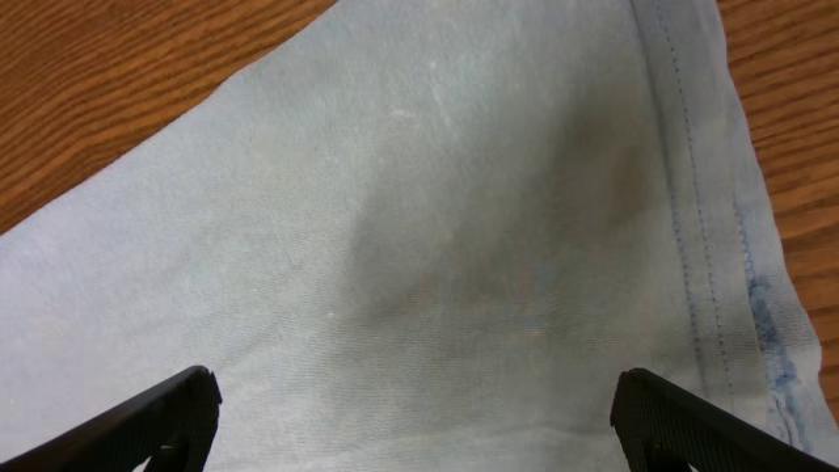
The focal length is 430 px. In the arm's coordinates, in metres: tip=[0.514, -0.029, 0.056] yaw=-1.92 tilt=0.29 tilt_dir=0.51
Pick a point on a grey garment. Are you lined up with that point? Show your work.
Grey garment: pixel (429, 231)
Spot straight below the gripper: (453, 294)
Error right in the image ~ -0.009 m
Error up in the image ~ 0.022 m
Image right, in the arm's axes = (cos(yaw), sin(yaw)) = (cos(-1.92), sin(-1.92)) = (-0.342, -0.940)
Image up, in the arm's axes = (-sin(yaw), cos(yaw)) = (0.940, -0.342)
Move = error right * image right + error up * image up = -0.009 * (-0.342, -0.940) + 0.022 * (0.940, -0.342) = (0.024, 0.001) m
New position = tip + move = (0.514, -0.029) + (0.024, 0.001) = (0.538, -0.028) m
Length of the move = sqrt(0.024**2 + 0.001**2) = 0.024 m
Lined up (within 0.02 m)? 0.024 >= 0.02, so no
